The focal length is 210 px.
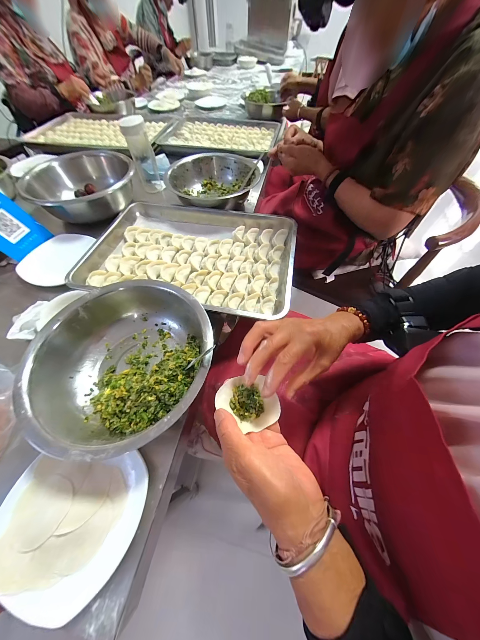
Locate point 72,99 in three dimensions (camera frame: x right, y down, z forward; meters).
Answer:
(-0.857, -1.128, 1.067)

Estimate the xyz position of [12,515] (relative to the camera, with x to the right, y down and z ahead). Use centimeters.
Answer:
(-29.9, 25.6, 27.4)

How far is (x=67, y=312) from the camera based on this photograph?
0.37 meters

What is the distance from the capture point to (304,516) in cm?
15.7

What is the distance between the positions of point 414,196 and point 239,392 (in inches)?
21.20

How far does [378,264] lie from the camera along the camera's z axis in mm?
734

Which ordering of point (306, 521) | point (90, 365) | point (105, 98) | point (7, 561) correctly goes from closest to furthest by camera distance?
point (306, 521) < point (7, 561) < point (90, 365) < point (105, 98)

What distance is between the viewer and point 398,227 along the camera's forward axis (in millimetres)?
494

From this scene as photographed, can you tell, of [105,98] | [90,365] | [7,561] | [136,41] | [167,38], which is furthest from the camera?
[167,38]

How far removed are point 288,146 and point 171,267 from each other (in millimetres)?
441

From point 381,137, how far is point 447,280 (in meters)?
0.38

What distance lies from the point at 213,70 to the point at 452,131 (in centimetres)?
240.6

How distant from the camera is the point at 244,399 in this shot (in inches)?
9.78

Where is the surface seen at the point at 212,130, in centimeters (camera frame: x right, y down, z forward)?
(-12.9, -88.8, 97.6)

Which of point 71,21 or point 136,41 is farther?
point 136,41

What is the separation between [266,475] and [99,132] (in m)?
1.43

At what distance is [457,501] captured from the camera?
0.14 metres

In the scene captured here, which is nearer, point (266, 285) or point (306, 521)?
point (306, 521)

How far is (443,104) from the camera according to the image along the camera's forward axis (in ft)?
1.17

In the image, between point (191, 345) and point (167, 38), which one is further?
point (167, 38)

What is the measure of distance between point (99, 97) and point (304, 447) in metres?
1.82

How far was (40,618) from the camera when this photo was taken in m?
0.23

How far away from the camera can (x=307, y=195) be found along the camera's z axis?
66.4cm
